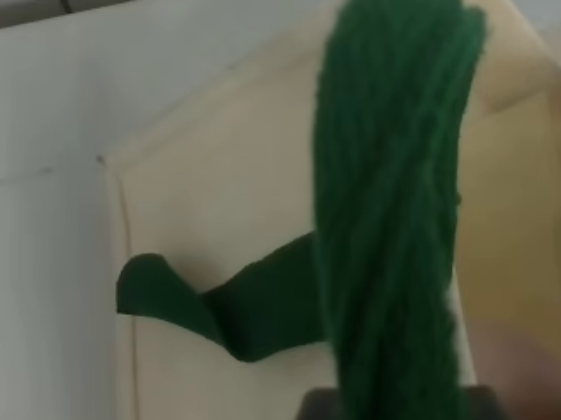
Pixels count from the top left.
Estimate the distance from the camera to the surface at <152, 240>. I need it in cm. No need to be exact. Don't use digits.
forty-nine centimetres
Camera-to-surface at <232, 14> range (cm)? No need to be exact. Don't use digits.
fifty-five centimetres
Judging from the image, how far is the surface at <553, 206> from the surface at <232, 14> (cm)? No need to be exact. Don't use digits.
twenty centimetres
